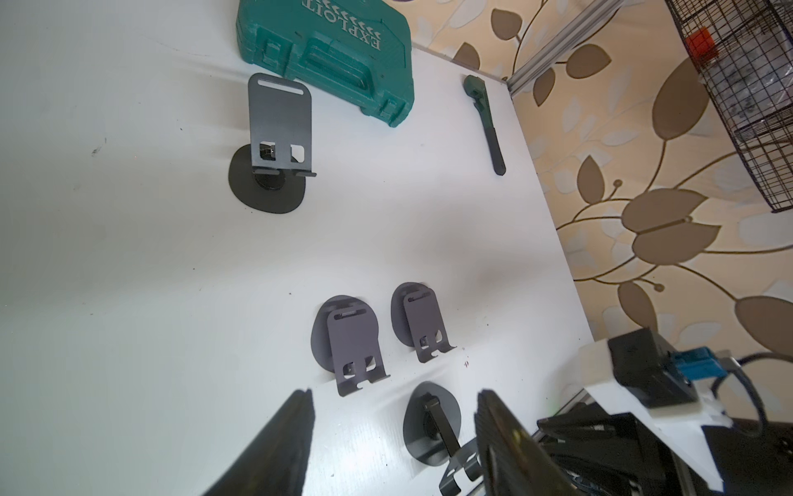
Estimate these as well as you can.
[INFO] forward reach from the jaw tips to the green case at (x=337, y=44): 39.2 cm
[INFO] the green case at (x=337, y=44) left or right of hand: left
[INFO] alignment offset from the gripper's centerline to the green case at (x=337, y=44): 8.0 cm left, 14.9 cm up
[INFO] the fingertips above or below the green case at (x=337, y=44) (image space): below
